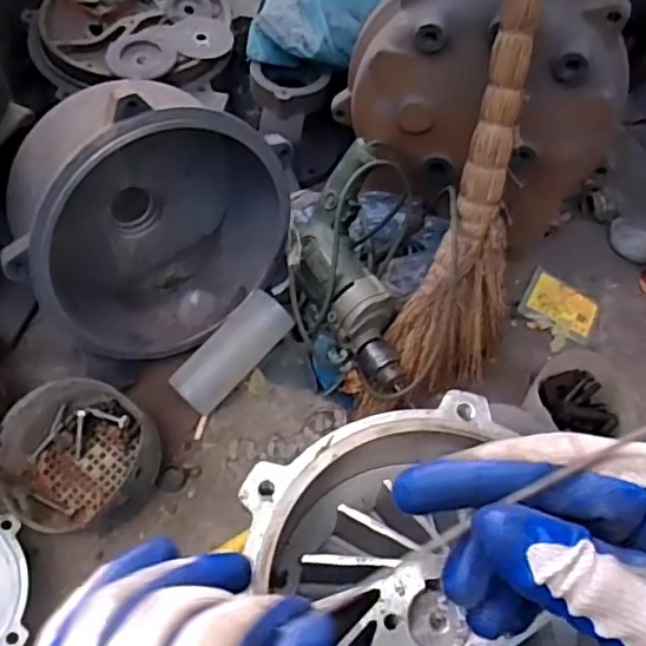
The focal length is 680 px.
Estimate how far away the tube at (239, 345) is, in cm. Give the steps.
Edges: (280, 304), (185, 400)
Actual size ≈ 16.7 cm
Size in pixels = √((280 − 185)² + (400 − 304)²) = 135 px
Distance from the camera = focal length × actual size ÷ size in pixels = 680 × 16.7 ÷ 135 = 84.1 cm
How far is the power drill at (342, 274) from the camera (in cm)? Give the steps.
Edges: (356, 139), (386, 393)
Actual size ≈ 31.6 cm
Size in pixels = √((386 − 356)² + (393 − 139)²) = 256 px
Distance from the camera = focal length × actual size ÷ size in pixels = 680 × 31.6 ÷ 256 = 83.9 cm
